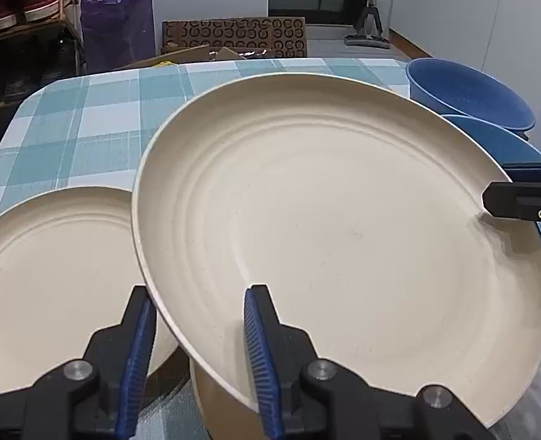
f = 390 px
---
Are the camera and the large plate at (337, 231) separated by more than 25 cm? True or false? False
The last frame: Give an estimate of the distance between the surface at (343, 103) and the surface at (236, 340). 15.0 cm
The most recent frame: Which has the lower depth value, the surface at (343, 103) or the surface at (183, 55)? The surface at (343, 103)
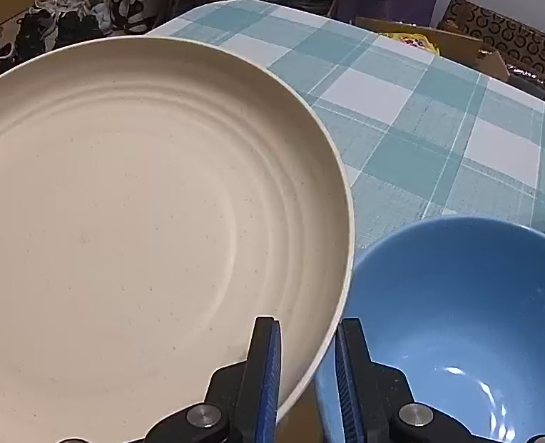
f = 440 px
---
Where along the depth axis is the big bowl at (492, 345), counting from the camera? 22.9 cm
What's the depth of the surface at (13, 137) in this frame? 18.3 cm
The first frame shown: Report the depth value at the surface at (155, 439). 19.6 cm
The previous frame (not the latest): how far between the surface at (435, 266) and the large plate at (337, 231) 5.2 cm
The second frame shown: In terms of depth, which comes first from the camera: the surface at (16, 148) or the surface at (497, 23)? The surface at (16, 148)
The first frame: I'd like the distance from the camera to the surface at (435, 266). 17.4 cm
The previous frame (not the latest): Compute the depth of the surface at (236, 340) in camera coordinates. 12.6 cm
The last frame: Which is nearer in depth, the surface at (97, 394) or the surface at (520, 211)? The surface at (97, 394)
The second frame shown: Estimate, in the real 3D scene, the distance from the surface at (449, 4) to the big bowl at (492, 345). 108.5 cm
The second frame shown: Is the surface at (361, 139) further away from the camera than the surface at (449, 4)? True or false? False
